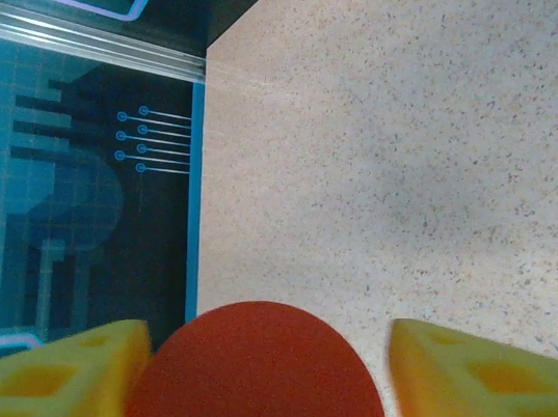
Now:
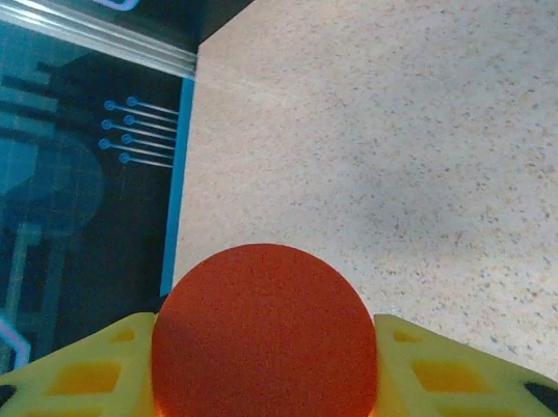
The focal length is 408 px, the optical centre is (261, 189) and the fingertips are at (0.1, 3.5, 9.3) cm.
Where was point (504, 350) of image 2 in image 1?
[551, 350]
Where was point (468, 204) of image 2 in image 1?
[500, 198]
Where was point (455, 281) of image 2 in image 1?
[492, 279]
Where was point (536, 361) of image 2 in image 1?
out of view
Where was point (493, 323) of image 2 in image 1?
[536, 322]
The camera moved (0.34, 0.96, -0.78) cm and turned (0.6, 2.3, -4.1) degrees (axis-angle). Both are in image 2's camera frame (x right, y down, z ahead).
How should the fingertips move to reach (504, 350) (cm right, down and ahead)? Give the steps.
Same point in image 1: (551, 350)
Lens distortion: small
Without the rotation = (551, 350) rotated by (-0.6, -2.3, 4.1) degrees = (516, 370)
Parallax in y = 370 - 350 = 20 px
Pixels from centre = 370 - 189 = 181 px
Depth = (focal length * move down - pixels from centre * move ahead) / parallax = (408 * 0.96 - 181 * (-0.78)) / 20 = (391.68 - (-141.18)) / 20 = 532.86 / 20 = 26.6 cm
Right of the camera ~ 16.1 cm
Down from the camera ~ 10.6 cm
Offset = (right, down, depth) - fingertips = (16.1, 10.6, 26.6) - (0.1, 3.5, 9.3) = (16.0, 7.1, 17.3) cm
If I closed now, would that point be between the fingertips? no
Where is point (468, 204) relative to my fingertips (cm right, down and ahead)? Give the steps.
Same point in image 1: (500, 198)
Lens distortion: small
Without the rotation = (500, 198) rotated by (-0.6, -2.3, 4.1) degrees = (477, 218)
Parallax in y = 218 - 204 = 14 px
Pixels from centre = 218 - 189 = 29 px
Depth = (focal length * move down - pixels from centre * move ahead) / parallax = (408 * 0.96 - 29 * (-0.78)) / 14 = (391.68 - (-22.62)) / 14 = 414.3 / 14 = 29.6 cm
Right of the camera = (x - centre x) * depth / focal length = (468 - 261) * 29.6 / 408 = 15.0 cm
Down from the camera = (y - centre y) * depth / focal length = (204 - 189) * 29.6 / 408 = 1.1 cm
Offset = (right, down, depth) - fingertips = (15.0, 1.1, 29.6) - (0.1, 3.5, 9.3) = (14.9, -2.4, 20.3) cm
If I closed now, would that point be between the fingertips? no
